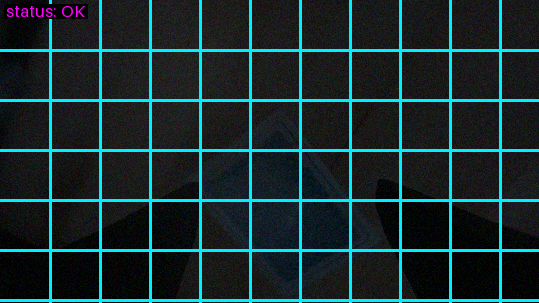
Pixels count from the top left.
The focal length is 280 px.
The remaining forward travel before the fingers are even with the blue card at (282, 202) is 3.5 centimetres.
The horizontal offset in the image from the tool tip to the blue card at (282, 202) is 0.3 centimetres to the left.
